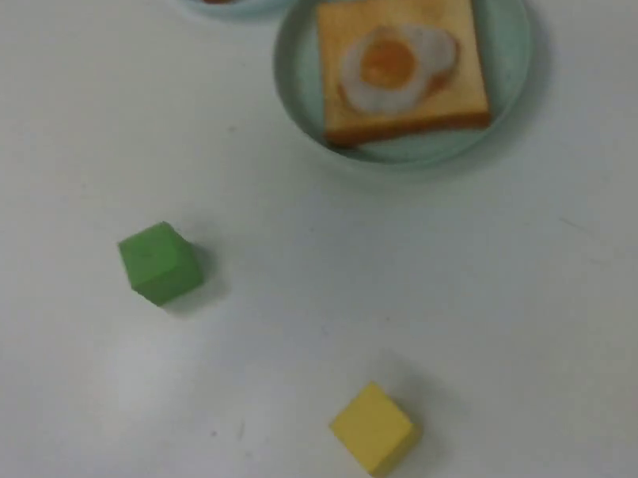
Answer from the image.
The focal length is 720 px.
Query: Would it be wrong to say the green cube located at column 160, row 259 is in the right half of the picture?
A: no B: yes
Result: B
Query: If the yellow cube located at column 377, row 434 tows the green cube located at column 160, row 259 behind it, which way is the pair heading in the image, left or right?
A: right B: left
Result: A
